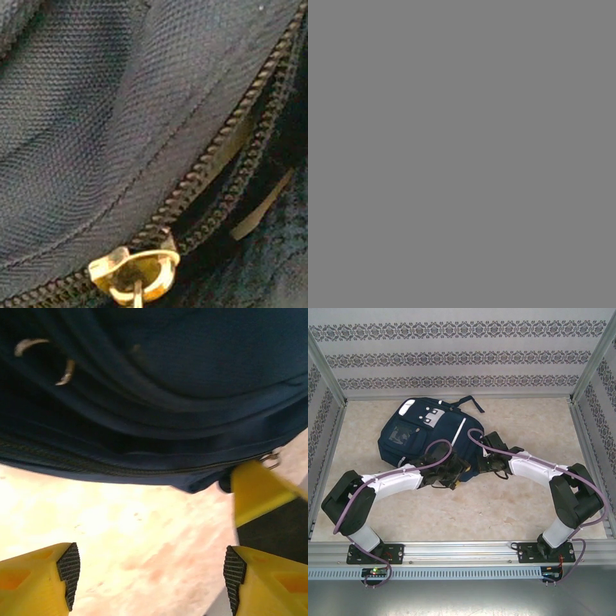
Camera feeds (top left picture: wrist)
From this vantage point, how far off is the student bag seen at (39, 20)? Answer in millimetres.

87

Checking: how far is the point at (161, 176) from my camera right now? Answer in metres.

0.089

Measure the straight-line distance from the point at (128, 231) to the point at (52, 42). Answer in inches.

1.3

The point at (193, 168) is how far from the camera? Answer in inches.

3.6

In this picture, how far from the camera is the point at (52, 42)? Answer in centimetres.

8.8

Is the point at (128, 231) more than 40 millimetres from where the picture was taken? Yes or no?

Yes.

